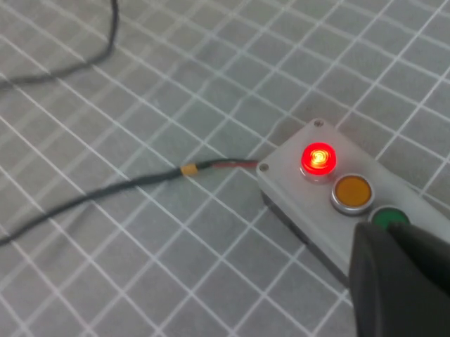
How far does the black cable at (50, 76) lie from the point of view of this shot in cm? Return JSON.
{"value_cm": 53.4}
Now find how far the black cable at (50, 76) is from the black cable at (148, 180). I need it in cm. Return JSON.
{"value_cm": 21.3}
